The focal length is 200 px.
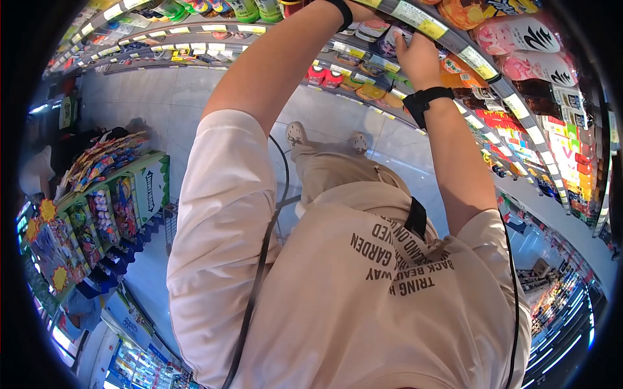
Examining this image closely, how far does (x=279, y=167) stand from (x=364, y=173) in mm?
918

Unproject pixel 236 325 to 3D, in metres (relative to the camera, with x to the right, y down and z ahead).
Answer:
(-0.062, 0.093, 0.115)

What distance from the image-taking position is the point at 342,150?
4.521 ft

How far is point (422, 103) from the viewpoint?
273 mm

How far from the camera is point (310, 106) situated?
1184 millimetres

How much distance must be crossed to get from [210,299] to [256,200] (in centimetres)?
9.8

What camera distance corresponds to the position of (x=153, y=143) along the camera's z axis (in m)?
1.168

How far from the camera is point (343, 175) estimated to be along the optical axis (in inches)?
20.70

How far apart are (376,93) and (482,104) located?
590 millimetres

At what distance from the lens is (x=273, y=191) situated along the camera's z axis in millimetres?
213

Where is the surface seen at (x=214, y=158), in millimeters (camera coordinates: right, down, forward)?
(-94, -36, 155)

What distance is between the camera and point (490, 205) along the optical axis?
0.227 m

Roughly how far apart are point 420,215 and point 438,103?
0.215 meters

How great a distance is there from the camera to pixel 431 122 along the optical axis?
273mm

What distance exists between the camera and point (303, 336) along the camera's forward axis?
0.136m

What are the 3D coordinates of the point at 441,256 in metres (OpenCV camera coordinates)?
(0.201, 0.096, 0.280)
